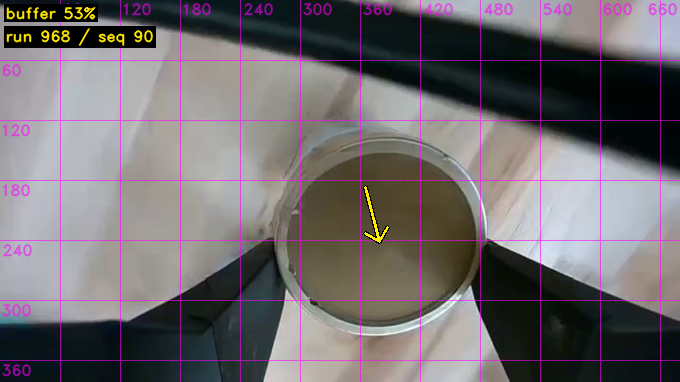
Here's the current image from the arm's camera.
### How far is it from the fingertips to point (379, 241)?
0.014 meters

